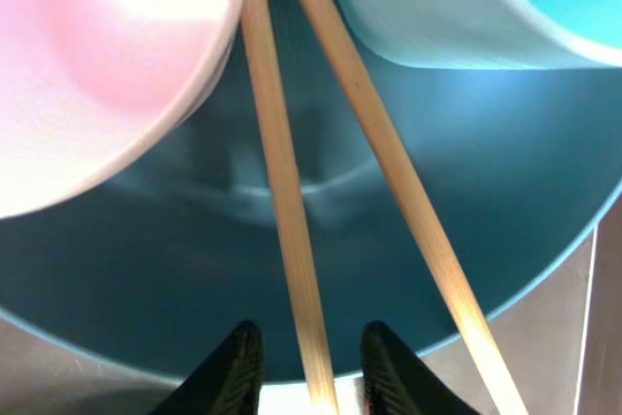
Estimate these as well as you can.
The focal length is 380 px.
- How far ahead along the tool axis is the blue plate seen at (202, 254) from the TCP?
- 3.2 centimetres
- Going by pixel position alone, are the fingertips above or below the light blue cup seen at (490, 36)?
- Below
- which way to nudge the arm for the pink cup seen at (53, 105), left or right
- Left
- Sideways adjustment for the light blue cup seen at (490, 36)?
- Right 2.9 centimetres
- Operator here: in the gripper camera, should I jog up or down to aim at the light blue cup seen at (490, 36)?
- Up
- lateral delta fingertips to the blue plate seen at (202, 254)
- Left 3.4 centimetres
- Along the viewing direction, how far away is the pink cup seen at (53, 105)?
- 4.7 centimetres
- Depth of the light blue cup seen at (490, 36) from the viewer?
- 5.7 centimetres
